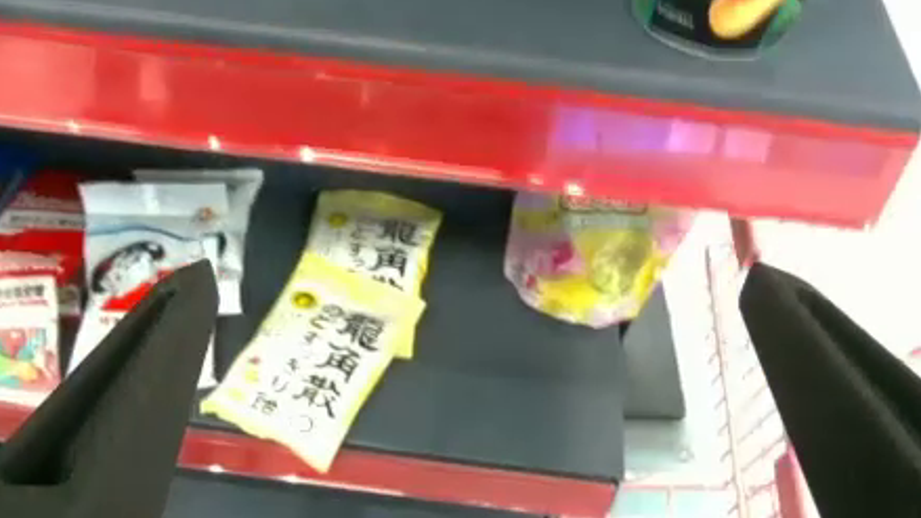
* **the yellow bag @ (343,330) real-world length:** 18.1 centimeters
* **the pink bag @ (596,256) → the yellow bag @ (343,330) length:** 24.3 centimeters
